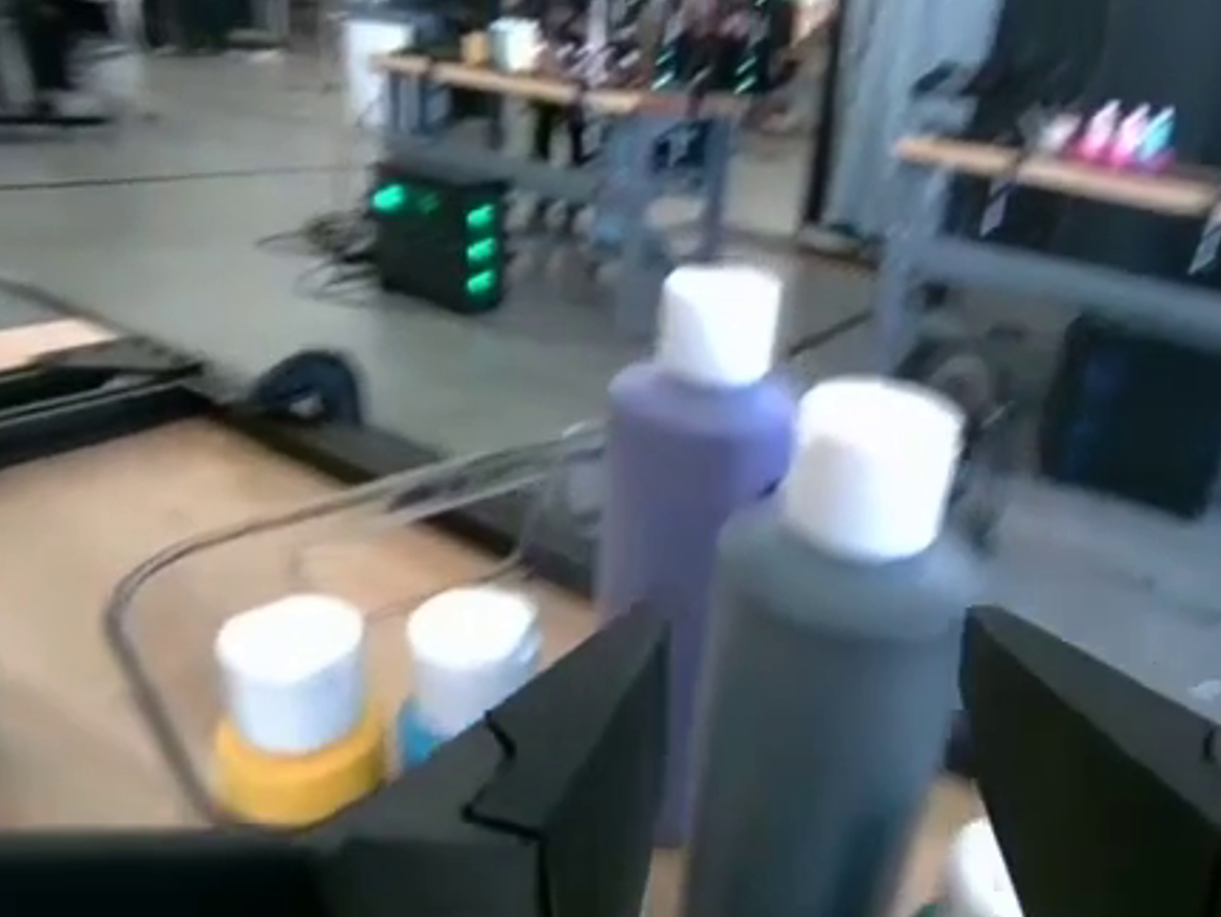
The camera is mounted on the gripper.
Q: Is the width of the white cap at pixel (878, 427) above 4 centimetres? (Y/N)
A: N
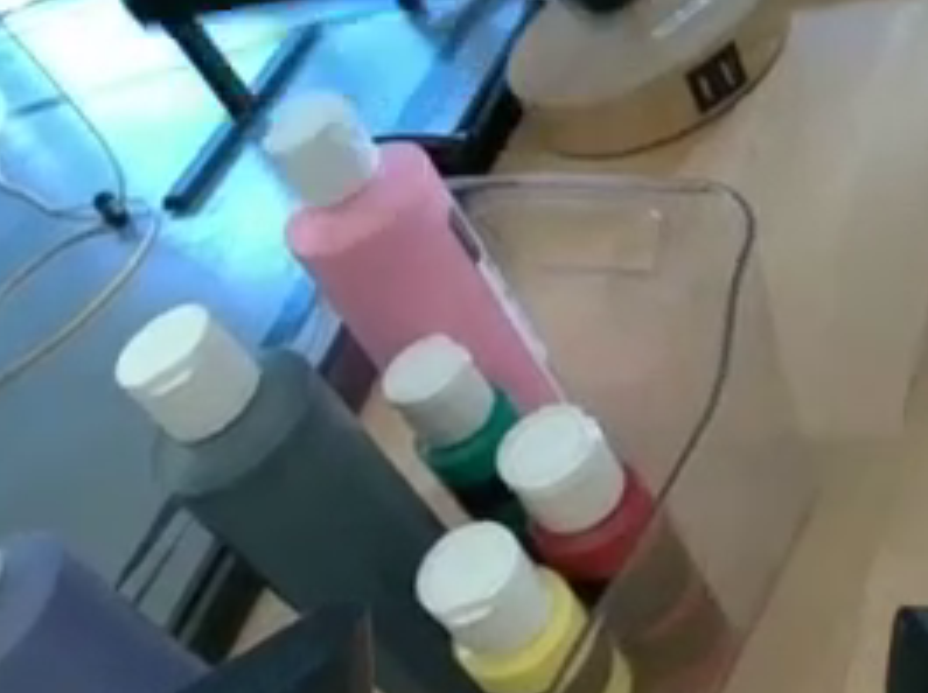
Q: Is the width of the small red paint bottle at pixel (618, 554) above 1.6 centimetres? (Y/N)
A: Y
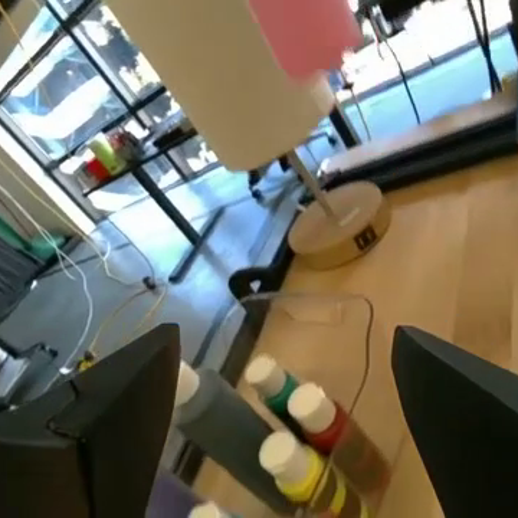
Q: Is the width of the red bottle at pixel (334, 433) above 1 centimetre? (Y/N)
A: Y
